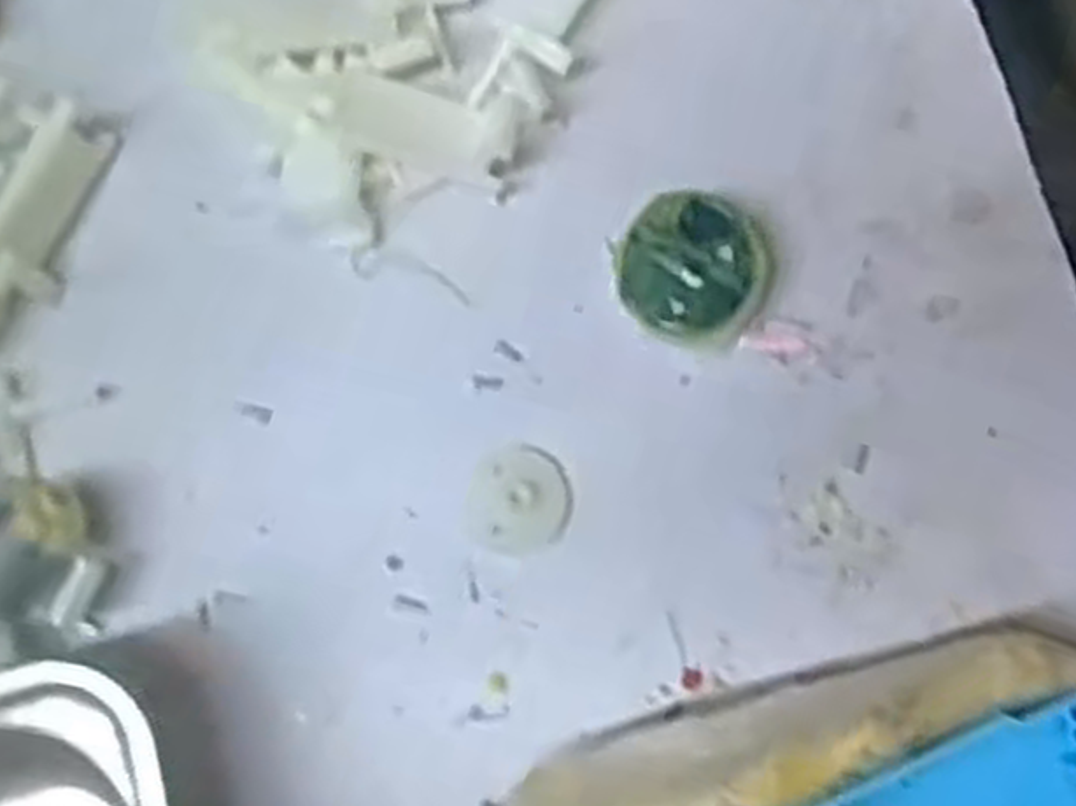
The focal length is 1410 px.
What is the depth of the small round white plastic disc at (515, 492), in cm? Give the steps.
Endpoints: (521, 443), (521, 555)
True size ≈ 2.5 cm
Apparent size = 555 − 443 = 112 px
Depth = focal length × true size ÷ apparent size = 1410 × 2.5 ÷ 112 = 31.5 cm
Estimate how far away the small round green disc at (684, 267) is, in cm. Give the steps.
Endpoints: (611, 264), (775, 264)
True size ≈ 3.7 cm
Apparent size = 775 − 611 = 164 px
Depth = focal length × true size ÷ apparent size = 1410 × 3.7 ÷ 164 = 31.8 cm
